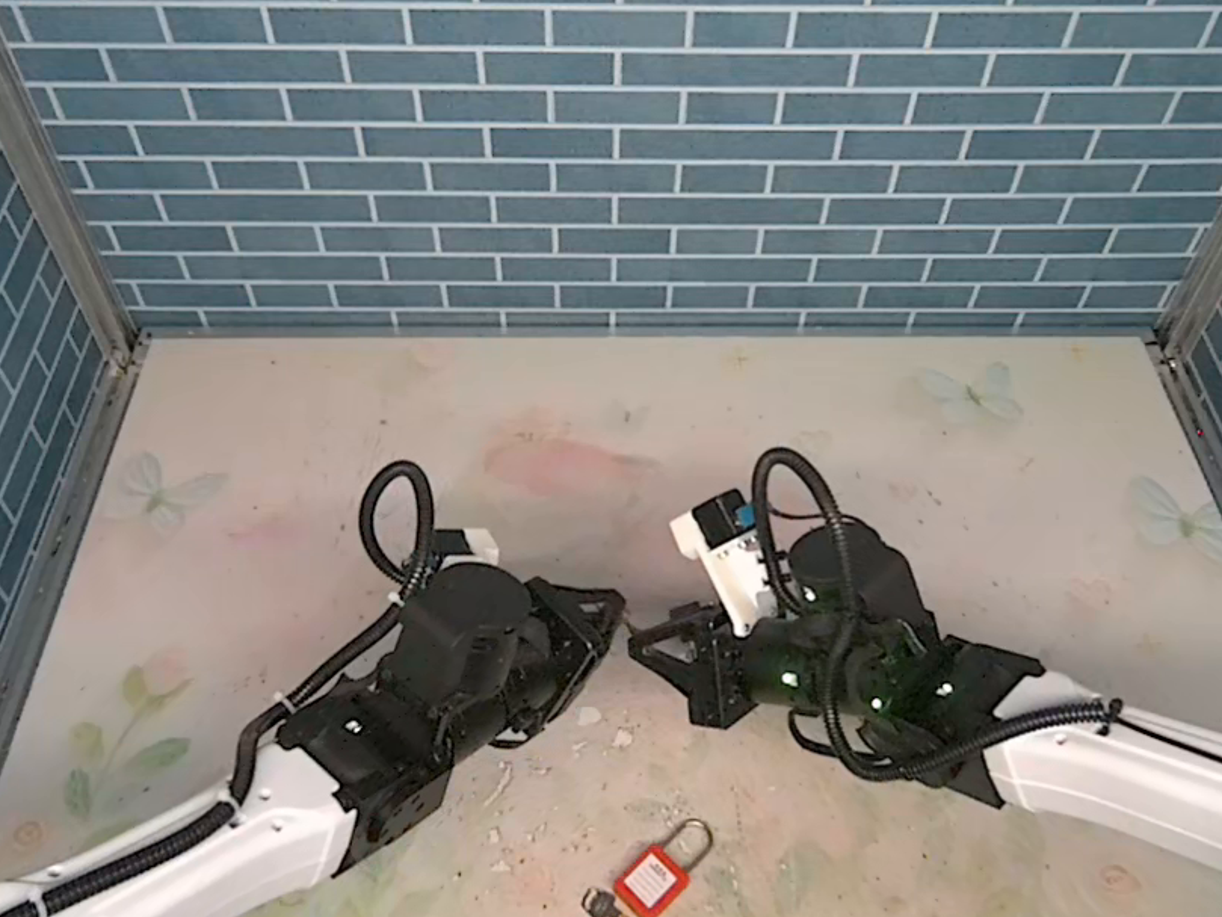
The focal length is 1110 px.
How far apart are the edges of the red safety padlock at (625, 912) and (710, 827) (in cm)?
9.4
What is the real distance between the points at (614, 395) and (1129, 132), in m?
0.57
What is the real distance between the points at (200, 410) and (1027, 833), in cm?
88.0
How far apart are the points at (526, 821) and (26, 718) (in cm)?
44.1
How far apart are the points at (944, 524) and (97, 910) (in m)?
0.83
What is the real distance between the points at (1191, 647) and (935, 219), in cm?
48.1
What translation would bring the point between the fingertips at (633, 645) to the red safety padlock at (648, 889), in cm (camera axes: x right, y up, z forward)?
1.2, -18.9, 2.9
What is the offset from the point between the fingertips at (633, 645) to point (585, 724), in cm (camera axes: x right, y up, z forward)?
-3.8, -9.2, 13.2
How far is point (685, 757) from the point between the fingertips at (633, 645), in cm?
17.0
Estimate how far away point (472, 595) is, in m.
0.63
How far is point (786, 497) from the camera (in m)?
1.10
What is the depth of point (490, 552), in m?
0.79
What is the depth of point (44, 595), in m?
1.07
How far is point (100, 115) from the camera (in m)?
1.06
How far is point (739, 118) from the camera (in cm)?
105.8
